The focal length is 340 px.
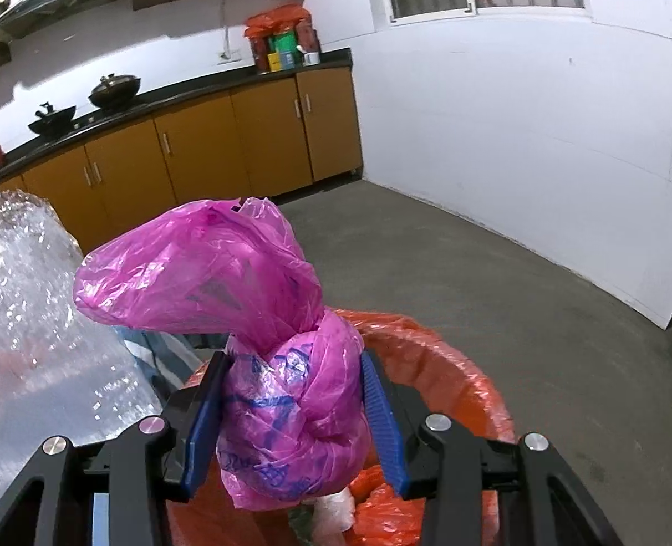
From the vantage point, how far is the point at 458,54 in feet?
3.80

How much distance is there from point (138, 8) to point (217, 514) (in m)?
2.42

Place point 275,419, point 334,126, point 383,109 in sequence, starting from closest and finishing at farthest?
point 275,419 < point 383,109 < point 334,126

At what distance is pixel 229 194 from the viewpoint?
1.75 m

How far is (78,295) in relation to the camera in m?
0.08

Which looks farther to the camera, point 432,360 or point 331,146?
point 331,146

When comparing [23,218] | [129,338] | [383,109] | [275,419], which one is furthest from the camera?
[383,109]

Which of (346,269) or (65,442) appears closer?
(65,442)

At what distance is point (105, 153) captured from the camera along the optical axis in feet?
4.25

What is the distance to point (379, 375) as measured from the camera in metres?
0.10

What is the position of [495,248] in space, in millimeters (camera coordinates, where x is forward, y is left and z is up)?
(1324, -672, 100)

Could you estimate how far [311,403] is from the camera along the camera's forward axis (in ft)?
0.32

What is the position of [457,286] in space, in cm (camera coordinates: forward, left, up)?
(115.5, -43.1, -4.8)

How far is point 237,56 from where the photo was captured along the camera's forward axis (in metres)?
1.88

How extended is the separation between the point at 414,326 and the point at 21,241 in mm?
323

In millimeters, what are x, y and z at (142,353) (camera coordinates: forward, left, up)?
(347, 225, -96)

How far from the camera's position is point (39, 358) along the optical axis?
0.389 feet

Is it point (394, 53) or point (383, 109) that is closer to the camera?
point (394, 53)

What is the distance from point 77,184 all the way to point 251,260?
1.74 m

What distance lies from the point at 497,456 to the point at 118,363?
0.578 ft

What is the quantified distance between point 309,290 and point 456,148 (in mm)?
1537

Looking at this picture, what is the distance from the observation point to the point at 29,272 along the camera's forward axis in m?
0.13

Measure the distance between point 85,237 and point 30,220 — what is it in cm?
165.9
